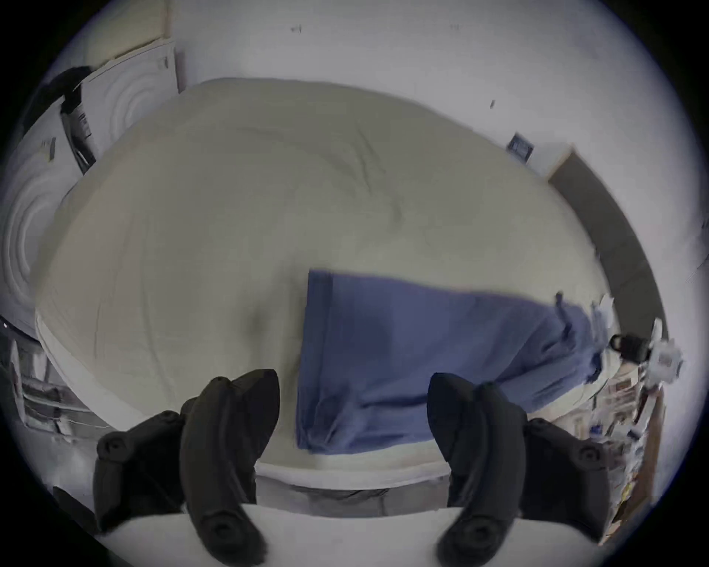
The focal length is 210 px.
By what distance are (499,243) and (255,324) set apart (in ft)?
1.323

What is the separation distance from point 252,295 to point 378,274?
5.31 inches

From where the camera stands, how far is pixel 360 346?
0.632 ft

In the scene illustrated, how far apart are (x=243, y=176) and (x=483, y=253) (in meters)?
0.384

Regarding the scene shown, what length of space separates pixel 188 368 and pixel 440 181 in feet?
1.557

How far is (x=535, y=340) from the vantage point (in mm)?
241

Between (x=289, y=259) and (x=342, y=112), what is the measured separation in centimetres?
46.6

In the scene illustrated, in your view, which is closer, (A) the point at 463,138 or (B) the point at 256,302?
(B) the point at 256,302

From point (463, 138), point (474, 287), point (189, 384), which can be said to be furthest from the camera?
point (463, 138)

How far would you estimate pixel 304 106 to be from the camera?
0.405 m

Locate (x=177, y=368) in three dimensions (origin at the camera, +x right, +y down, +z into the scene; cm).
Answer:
(-17.2, 8.2, 14.5)

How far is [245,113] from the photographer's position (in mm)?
342

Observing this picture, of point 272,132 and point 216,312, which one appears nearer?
point 216,312

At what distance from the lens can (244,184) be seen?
24.3 centimetres

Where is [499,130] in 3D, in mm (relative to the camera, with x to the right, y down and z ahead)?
(769, -821, 740)

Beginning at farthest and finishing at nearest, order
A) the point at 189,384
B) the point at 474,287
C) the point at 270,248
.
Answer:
the point at 474,287, the point at 270,248, the point at 189,384

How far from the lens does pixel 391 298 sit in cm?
21.8

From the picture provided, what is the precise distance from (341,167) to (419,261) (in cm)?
18.9

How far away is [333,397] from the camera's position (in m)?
0.173

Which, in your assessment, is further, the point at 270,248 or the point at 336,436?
the point at 270,248

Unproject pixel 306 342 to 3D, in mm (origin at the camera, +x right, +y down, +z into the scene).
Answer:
(-45, 54, 185)

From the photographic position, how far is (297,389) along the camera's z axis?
0.170 metres

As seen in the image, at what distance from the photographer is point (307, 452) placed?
154 millimetres
